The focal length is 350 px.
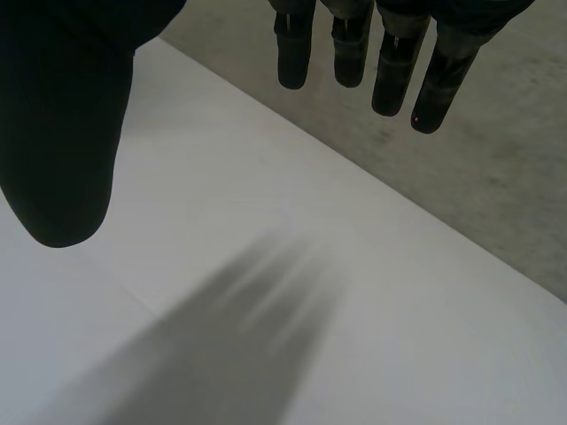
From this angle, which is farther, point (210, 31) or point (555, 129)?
point (210, 31)

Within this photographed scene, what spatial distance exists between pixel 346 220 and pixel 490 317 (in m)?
0.21

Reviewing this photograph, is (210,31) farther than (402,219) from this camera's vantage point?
Yes

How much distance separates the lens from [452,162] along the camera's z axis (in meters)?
0.61

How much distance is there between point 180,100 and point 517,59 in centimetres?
52.1

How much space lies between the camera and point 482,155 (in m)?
0.59

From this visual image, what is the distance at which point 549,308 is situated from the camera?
0.54 m

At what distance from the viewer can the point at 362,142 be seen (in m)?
0.67

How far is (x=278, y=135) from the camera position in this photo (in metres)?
0.60

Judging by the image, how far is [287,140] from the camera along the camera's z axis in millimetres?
598

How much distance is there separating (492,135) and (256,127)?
1.287 ft

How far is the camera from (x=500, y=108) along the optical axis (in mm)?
559

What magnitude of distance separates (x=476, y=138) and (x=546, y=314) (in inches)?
11.55

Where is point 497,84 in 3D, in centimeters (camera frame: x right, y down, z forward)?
(34.7, -20.0, 55.2)

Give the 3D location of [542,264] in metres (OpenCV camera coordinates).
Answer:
(0.454, 0.095, 0.598)

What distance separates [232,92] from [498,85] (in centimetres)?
46.5

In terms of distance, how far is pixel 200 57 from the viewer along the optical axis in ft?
2.54

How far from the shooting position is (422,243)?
506 mm

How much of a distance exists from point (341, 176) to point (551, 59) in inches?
13.88

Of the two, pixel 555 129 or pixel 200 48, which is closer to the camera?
pixel 555 129

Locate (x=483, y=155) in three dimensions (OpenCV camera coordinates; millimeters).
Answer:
(346, -93, 591)
